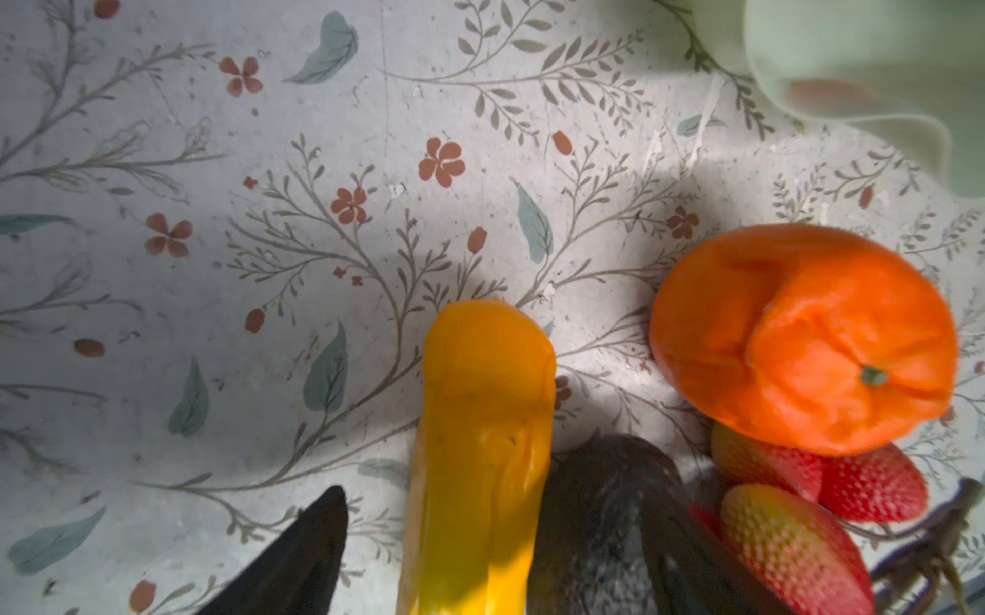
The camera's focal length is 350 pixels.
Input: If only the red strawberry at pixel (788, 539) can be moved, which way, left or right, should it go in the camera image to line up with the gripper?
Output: left
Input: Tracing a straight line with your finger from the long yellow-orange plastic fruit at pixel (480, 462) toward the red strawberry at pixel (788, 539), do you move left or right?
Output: right
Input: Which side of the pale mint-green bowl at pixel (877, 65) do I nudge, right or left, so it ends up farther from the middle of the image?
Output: left
